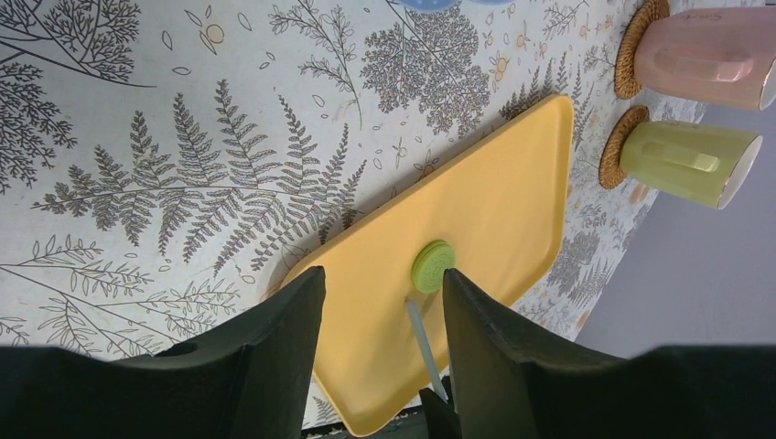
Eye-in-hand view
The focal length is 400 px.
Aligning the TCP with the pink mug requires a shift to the right.
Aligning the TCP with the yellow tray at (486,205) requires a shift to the right.
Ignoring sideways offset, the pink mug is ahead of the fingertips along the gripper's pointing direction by 25.0cm.
